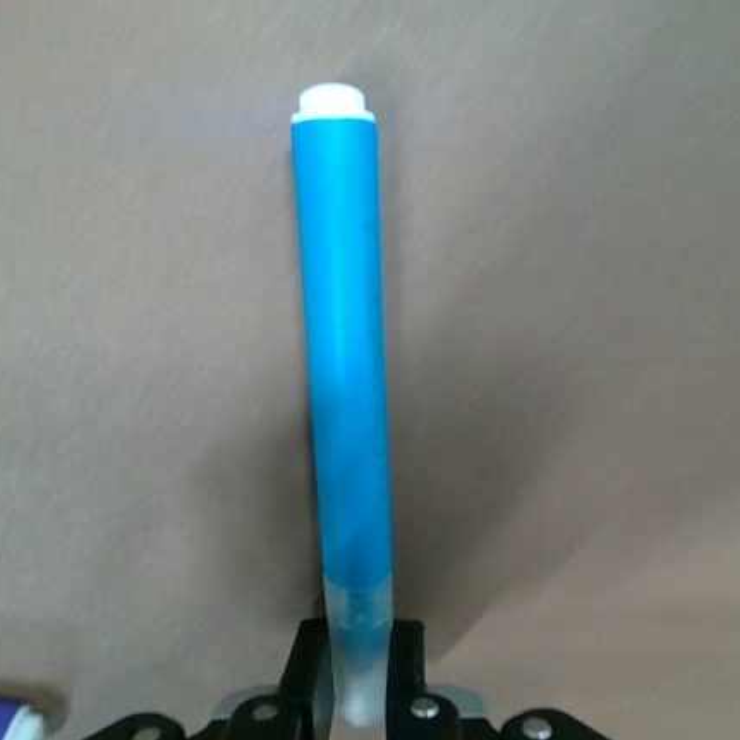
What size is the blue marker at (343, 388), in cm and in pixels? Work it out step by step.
Physical size: about 13.0 cm
Endpoints: (332, 84), (356, 724)
Size in the image = sqrt((356 - 332)^2 + (724 - 84)^2) = 640 px
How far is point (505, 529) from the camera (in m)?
0.153
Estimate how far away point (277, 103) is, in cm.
12.5
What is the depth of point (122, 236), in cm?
12.9
